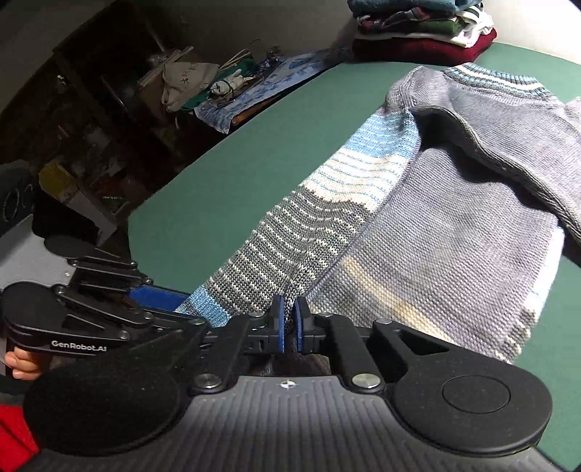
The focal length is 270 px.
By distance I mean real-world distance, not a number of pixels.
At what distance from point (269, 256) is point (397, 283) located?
3.70 inches

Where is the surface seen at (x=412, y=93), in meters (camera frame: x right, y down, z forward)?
(0.142, -0.165, 0.260)

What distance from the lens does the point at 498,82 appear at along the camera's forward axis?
8.72 inches

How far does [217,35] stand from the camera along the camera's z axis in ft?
3.65

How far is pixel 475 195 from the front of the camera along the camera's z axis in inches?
6.00

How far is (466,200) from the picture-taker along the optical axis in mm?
155

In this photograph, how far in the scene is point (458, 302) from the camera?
0.12 m

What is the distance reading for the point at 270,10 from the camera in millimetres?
772

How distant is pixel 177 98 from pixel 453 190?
3.916ft

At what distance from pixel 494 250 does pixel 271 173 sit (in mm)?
249

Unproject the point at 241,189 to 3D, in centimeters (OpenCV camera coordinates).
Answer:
(-5.9, -5.7, 32.1)

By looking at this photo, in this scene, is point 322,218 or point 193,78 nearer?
point 322,218

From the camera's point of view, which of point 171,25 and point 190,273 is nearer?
point 190,273

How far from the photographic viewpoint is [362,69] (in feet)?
1.42

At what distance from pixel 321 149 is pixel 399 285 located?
206mm

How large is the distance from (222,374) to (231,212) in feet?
0.82

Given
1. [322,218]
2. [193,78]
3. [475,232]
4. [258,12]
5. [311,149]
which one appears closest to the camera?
[475,232]

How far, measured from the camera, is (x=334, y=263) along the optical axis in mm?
174

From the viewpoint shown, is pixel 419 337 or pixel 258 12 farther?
pixel 258 12

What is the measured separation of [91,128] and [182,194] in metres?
2.14

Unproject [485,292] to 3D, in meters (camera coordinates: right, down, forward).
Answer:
(0.103, 0.030, 0.114)

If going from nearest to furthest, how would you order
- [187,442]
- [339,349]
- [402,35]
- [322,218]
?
[187,442] < [339,349] < [322,218] < [402,35]

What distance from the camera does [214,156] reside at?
431 mm
